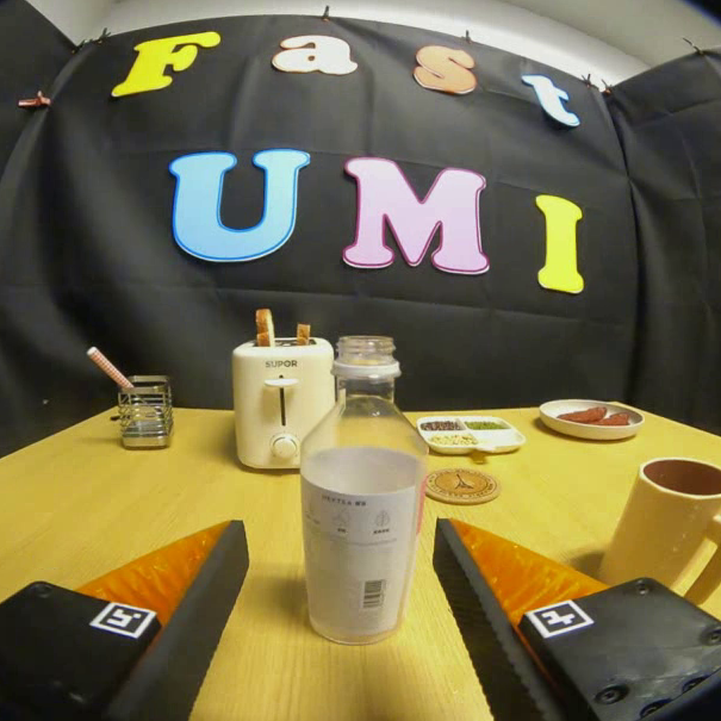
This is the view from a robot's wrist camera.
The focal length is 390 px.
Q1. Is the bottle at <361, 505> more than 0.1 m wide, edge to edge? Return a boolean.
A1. False

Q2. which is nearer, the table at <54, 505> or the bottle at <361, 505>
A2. The bottle.

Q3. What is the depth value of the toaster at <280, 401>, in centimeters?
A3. Approx. 42.3 cm.

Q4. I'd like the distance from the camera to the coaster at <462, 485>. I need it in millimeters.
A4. Approx. 408 mm.

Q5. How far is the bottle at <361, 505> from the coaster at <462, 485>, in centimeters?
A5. Approx. 29.4 cm.

